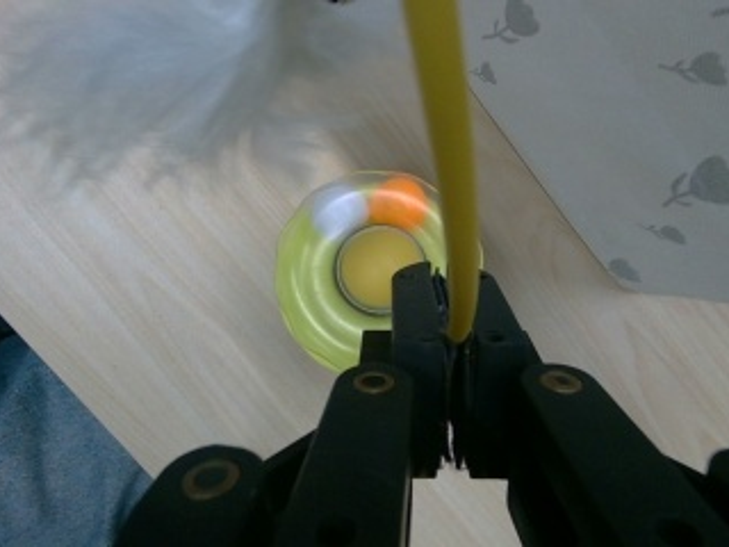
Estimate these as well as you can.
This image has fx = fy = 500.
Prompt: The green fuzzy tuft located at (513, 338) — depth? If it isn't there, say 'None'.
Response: None

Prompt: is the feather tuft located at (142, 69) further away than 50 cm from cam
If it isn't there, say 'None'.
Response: no

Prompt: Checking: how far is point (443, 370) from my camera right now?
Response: 8.3 cm

